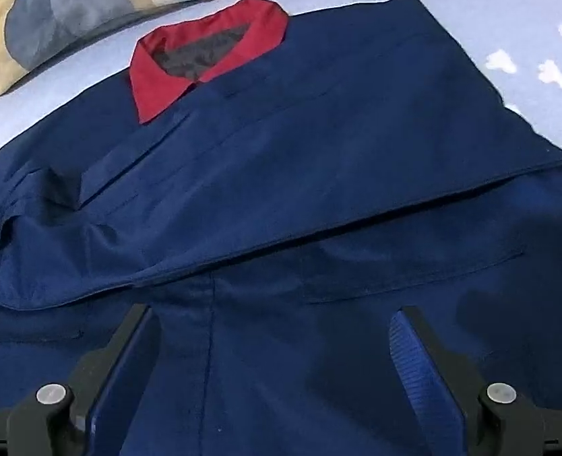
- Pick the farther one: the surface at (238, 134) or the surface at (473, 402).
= surface at (238, 134)
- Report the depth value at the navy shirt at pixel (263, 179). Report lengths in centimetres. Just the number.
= 28.2
